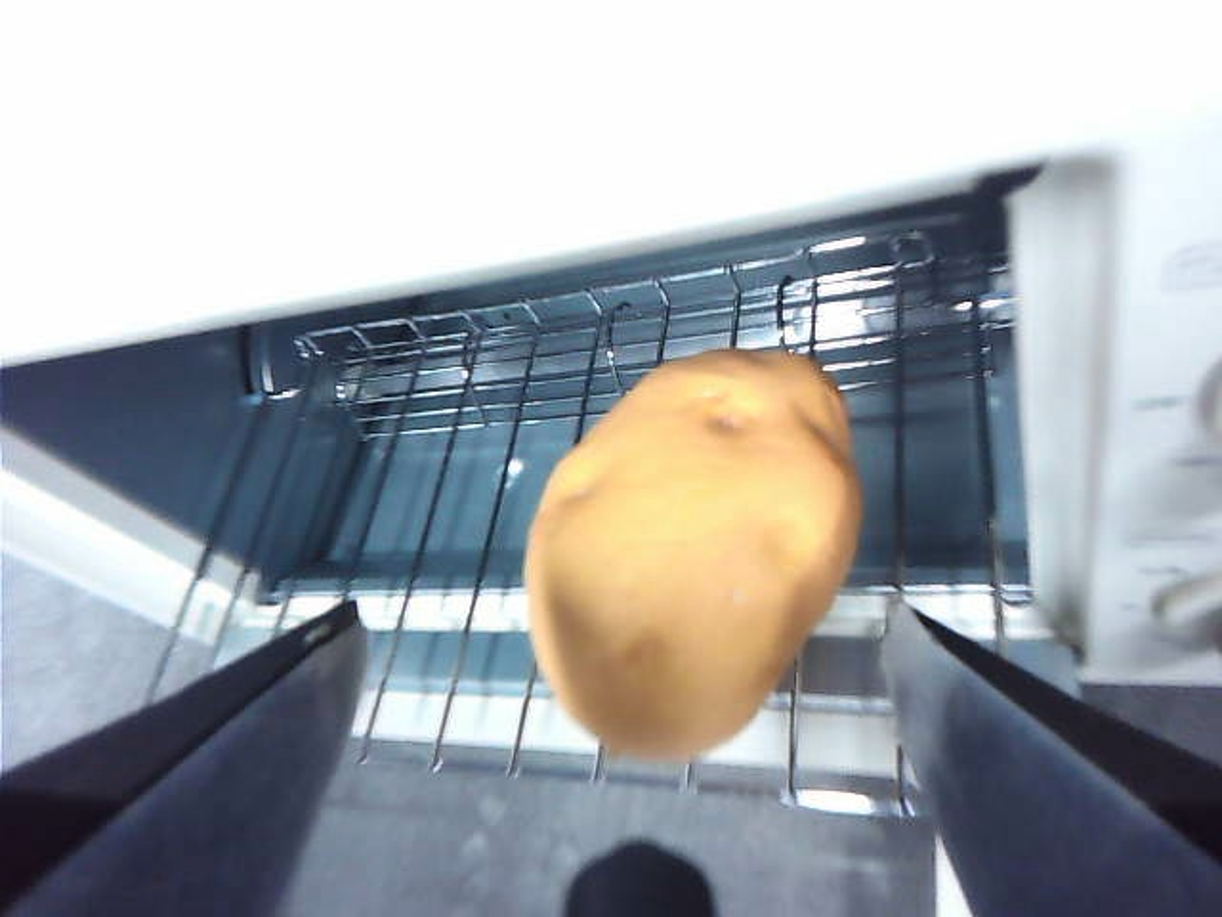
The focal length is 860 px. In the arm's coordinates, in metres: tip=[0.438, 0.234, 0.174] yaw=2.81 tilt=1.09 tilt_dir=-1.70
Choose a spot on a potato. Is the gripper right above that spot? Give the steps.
Potato: pixel (692, 545)
Spot straight below the gripper: (666, 674)
Error right in the picture ≈ 0.008 m
Error up in the picture ≈ 0.019 m
Picture right, in the arm's axes = (cos(yaw), sin(yaw)) = (cos(2.81), sin(2.81)) = (-0.946, 0.326)
Picture up, in the arm's axes = (-sin(yaw), cos(yaw)) = (-0.326, -0.946)
Move = error right × picture right + error up × picture up = 0.008 × (-0.946, 0.326) + 0.019 × (-0.326, -0.946) = (-0.014, -0.015) m
Target = tip + move = (0.438, 0.234) + (-0.014, -0.015) = (0.424, 0.219) m
Distance to move = √((-0.014)² + (-0.015)²) = 0.021 m
Lined up (within 0.02 m)? 0.021 ≥ 0.02, so no
